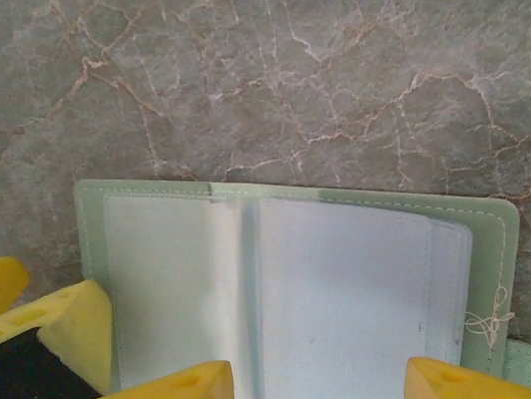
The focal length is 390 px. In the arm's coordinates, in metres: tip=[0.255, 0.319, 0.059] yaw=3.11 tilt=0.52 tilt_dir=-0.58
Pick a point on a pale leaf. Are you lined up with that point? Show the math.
Pale leaf: at (342, 312)
Where the gripper would land: (370, 314)
Error right in the image: about -0.010 m
Error up in the image: about 0.000 m
Image right, in the arm's axes = (cos(yaw), sin(yaw)) = (cos(3.11), sin(3.11)) = (-1.000, 0.032)
Image up, in the arm's axes = (-sin(yaw), cos(yaw)) = (-0.032, -1.000)
Move = error right * image right + error up * image up = -0.010 * (-1.000, 0.032) + 0.000 * (-0.032, -1.000) = (0.010, 0.000) m
Target = tip + move = (0.255, 0.319) + (0.010, 0.000) = (0.265, 0.319) m
Distance to move = sqrt(0.010^2 + 0.000^2) = 0.010 m
Lined up (within 0.02 m)? 0.010 < 0.02, so yes
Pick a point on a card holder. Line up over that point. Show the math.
Card holder: at (171, 282)
Where the gripper would land: (370, 314)
Error right in the image: about -0.081 m
Error up in the image: about 0.001 m
Image right, in the arm's axes = (cos(yaw), sin(yaw)) = (cos(3.11), sin(3.11)) = (-1.000, 0.032)
Image up, in the arm's axes = (-sin(yaw), cos(yaw)) = (-0.032, -1.000)
Move = error right * image right + error up * image up = -0.081 * (-1.000, 0.032) + 0.001 * (-0.032, -1.000) = (0.081, -0.004) m
Target = tip + move = (0.255, 0.319) + (0.081, -0.004) = (0.336, 0.315) m
Distance to move = sqrt(0.081^2 + (-0.004)^2) = 0.081 m
Lined up before the move (within 0.02 m)? 0.081 >= 0.02, so no
